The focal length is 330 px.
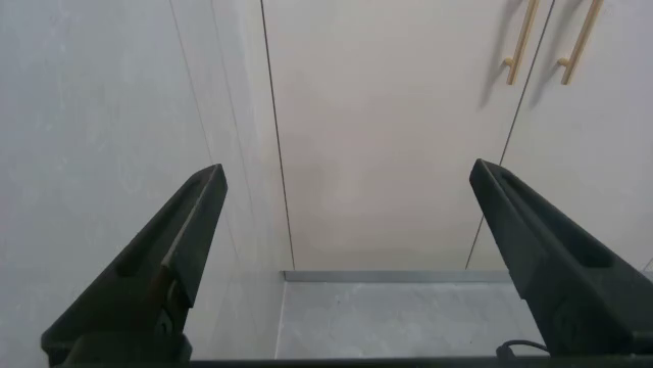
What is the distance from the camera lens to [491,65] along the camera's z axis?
495 millimetres

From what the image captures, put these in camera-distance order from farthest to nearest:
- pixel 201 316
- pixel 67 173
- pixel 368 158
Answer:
1. pixel 368 158
2. pixel 201 316
3. pixel 67 173

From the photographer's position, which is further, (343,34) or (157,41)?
(343,34)

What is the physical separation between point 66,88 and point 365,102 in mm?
428

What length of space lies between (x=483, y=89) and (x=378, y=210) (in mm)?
284

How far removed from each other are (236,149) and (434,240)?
1.594 feet

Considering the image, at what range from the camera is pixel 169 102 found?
245 mm

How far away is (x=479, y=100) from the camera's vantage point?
0.529 m

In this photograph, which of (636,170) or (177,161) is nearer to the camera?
(177,161)

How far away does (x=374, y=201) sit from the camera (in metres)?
0.649

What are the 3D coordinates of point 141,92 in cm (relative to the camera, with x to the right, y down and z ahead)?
(-11.8, -6.1, 20.9)

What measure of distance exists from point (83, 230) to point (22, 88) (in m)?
0.070

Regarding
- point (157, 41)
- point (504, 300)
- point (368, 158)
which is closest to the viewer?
point (157, 41)

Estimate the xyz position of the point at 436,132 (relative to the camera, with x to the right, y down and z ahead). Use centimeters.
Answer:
(18.6, -9.5, 56.2)

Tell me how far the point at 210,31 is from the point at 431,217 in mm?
526

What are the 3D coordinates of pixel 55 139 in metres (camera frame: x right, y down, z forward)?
(-0.122, -0.022, 0.147)

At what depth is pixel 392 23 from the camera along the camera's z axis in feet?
1.483

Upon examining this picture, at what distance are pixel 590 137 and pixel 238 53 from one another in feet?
2.003

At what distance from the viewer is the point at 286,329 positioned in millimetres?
763

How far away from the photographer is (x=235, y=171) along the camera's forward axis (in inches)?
16.26

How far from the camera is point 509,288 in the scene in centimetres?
85.6

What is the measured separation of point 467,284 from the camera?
0.866m

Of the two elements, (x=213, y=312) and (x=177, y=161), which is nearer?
(x=177, y=161)
